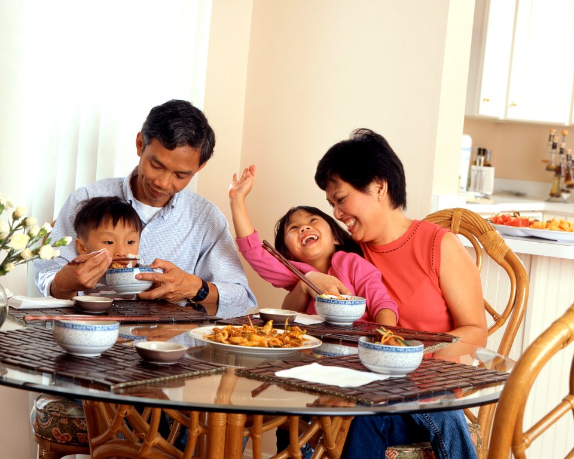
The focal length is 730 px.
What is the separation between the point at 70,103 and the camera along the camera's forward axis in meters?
2.31

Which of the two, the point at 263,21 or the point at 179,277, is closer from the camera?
the point at 179,277

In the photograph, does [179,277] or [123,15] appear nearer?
[179,277]

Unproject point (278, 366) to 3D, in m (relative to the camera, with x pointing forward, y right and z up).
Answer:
(1.26, -0.02, -0.24)

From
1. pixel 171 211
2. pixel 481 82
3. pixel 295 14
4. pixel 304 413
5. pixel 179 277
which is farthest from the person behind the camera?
pixel 481 82

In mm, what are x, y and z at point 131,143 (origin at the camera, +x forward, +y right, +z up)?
(2527, -540, 298)

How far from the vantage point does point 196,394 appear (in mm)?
1062

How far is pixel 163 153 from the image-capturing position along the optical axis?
2119 mm

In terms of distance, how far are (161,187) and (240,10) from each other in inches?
43.3

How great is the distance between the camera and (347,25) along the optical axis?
108 inches

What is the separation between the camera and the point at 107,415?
164cm

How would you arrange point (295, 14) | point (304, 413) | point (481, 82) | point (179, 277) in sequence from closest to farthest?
point (304, 413)
point (179, 277)
point (295, 14)
point (481, 82)

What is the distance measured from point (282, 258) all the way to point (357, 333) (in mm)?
363

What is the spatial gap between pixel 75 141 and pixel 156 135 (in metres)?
0.37

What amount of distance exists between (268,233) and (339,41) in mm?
801

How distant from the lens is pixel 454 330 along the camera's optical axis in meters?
1.93

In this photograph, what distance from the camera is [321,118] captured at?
2812 mm

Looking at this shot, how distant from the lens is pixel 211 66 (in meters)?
2.84

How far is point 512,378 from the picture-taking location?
2.96ft

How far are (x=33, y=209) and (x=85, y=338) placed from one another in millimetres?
1234

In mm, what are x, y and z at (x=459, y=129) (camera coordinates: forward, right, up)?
(2635, 624, 362)

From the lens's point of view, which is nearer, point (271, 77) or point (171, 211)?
point (171, 211)

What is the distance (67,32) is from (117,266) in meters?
0.85
